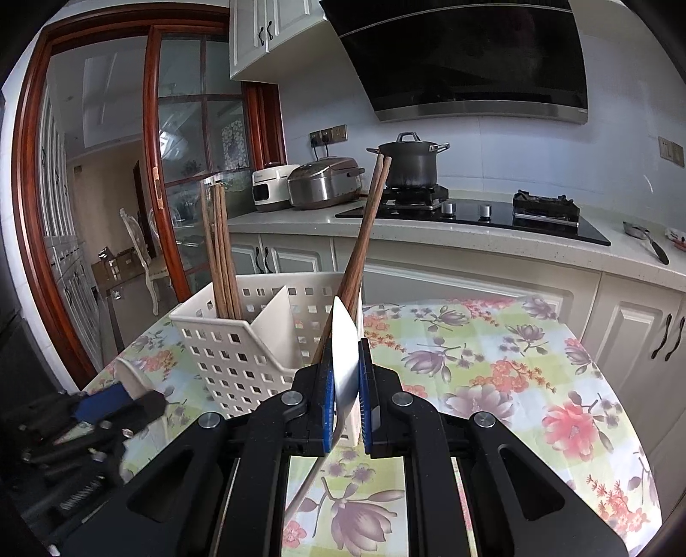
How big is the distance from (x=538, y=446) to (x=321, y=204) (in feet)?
3.443

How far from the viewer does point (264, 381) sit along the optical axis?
18.8 centimetres

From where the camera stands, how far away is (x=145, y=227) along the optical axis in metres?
3.881

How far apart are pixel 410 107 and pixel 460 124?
0.220m

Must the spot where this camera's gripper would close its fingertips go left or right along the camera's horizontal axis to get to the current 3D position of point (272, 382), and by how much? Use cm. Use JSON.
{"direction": "left", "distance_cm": 5.7}

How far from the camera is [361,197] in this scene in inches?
46.97

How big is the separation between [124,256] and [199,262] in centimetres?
460.3

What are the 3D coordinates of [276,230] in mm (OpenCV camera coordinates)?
(-243, -187, 910)

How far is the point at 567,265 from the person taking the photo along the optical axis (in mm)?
408

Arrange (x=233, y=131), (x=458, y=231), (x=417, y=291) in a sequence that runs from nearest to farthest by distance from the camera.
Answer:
1. (x=458, y=231)
2. (x=417, y=291)
3. (x=233, y=131)

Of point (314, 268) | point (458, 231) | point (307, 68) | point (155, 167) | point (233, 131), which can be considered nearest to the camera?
point (458, 231)

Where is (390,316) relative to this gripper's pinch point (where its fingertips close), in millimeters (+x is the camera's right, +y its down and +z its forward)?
(74, 18, 296)

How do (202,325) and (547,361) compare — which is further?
(547,361)

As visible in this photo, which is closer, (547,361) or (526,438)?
(526,438)

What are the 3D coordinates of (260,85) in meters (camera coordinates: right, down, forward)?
(-0.544, -1.272, 1.291)

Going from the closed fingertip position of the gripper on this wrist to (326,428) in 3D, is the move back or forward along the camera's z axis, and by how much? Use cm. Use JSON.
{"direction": "back", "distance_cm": 5.8}

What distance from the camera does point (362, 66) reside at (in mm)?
793

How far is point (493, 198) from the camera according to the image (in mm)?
926

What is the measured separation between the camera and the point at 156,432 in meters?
0.120

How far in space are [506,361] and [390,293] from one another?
1.539 ft

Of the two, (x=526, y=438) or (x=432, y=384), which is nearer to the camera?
(x=526, y=438)

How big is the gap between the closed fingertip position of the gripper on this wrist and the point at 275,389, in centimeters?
9.4

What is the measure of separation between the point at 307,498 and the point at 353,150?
1.373 m

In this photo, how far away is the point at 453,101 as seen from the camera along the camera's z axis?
77.2 cm

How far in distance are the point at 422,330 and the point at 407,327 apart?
0.023 meters

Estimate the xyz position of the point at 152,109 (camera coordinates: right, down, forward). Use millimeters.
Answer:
(-963, -870, 842)

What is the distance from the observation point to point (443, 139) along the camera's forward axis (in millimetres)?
956
